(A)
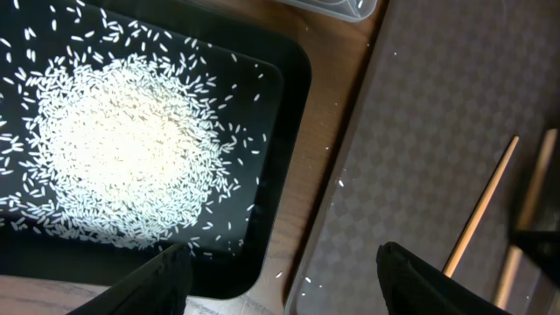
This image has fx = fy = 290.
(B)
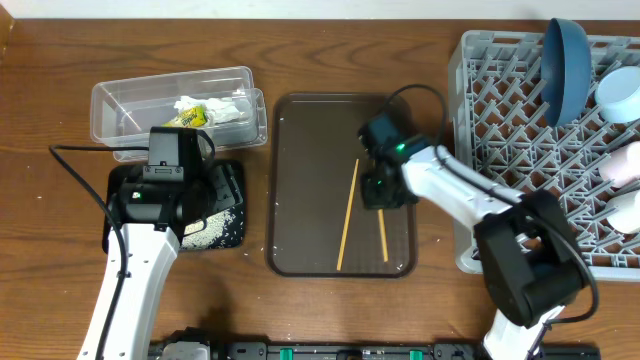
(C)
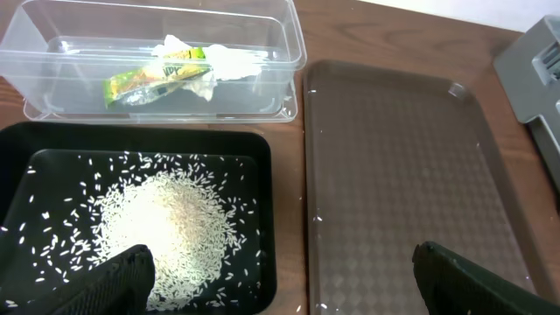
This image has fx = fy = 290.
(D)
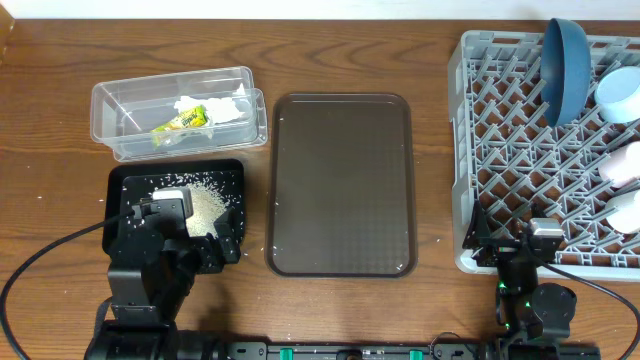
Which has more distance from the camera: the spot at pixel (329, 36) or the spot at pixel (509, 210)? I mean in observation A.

spot at pixel (509, 210)

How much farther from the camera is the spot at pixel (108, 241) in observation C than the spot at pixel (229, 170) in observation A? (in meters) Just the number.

0.052

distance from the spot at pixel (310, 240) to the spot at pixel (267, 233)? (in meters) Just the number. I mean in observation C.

0.052

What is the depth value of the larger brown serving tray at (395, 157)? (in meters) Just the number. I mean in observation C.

0.399

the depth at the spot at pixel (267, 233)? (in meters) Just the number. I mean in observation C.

0.303

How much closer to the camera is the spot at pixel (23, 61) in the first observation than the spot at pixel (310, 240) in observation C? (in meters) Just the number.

0.130

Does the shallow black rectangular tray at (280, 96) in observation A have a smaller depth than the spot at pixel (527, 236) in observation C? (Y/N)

Y

